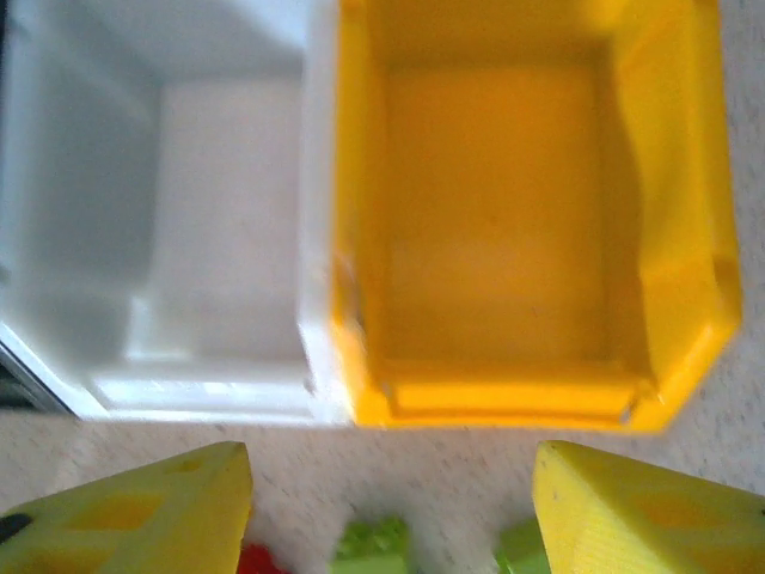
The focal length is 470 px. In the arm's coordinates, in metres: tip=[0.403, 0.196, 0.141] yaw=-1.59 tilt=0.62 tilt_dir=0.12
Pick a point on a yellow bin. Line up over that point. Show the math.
Yellow bin: at (526, 215)
Where the gripper would land: (412, 416)
Gap right in the image ~ 0.052 m
Gap up in the image ~ 0.087 m
Image right, in the arm's axes = (cos(yaw), sin(yaw)) = (cos(-1.59), sin(-1.59)) = (-0.019, -1.000)
Image up, in the arm's axes = (-sin(yaw), cos(yaw)) = (1.000, -0.019)
Move = gap right * image right + gap up * image up = 0.052 * (-0.019, -1.000) + 0.087 * (1.000, -0.019) = (0.086, -0.054) m
Goal = tip + move = (0.403, 0.196) + (0.086, -0.054) = (0.489, 0.142) m
Distance to move = sqrt(0.086**2 + (-0.054)**2) = 0.102 m
Lined up to begin with (within 0.02 m)? 0.102 >= 0.02, so no
